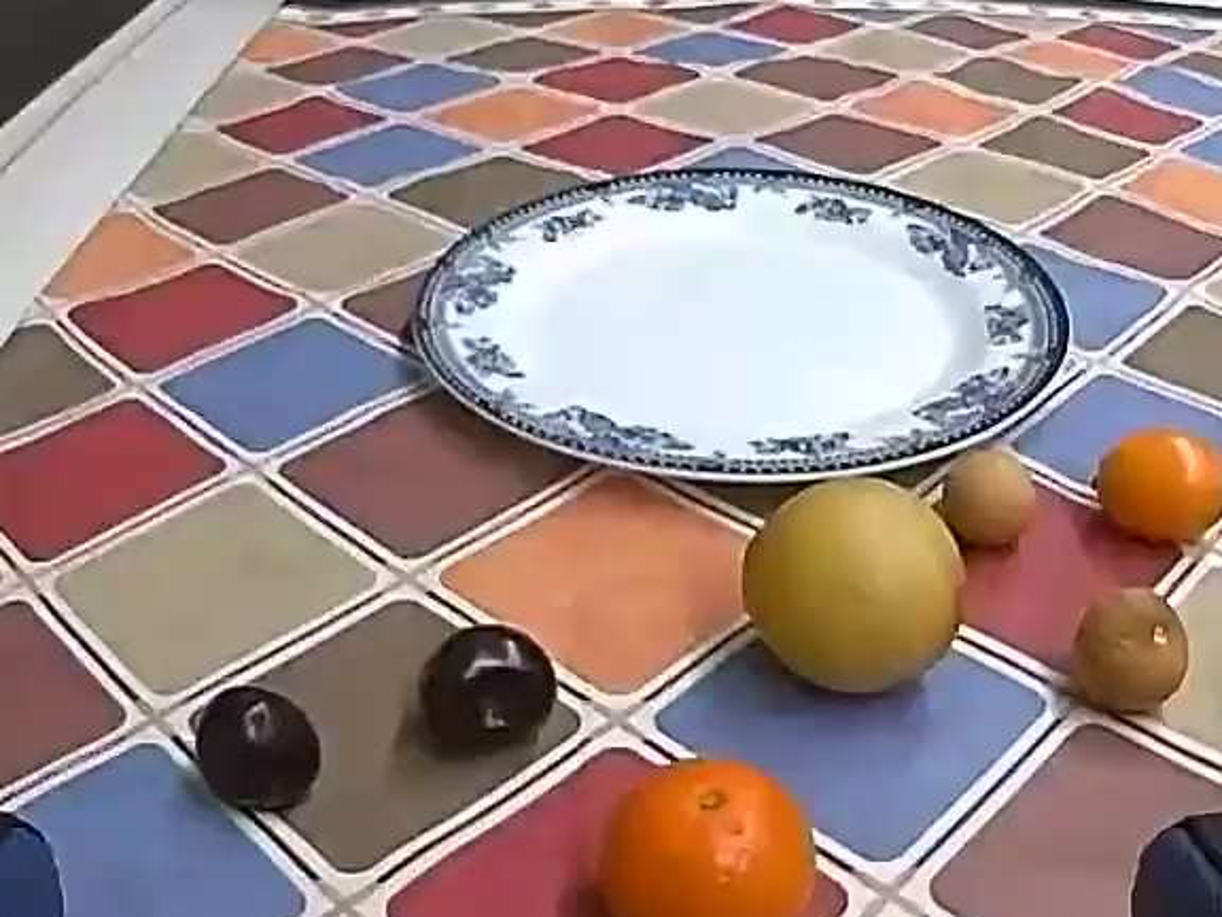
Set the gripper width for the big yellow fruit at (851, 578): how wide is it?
4.8 cm.
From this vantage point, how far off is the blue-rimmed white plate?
44.8 cm.
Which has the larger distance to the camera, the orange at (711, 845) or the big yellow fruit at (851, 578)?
The big yellow fruit.
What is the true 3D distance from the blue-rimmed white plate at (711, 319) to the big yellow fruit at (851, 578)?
18.8 cm.
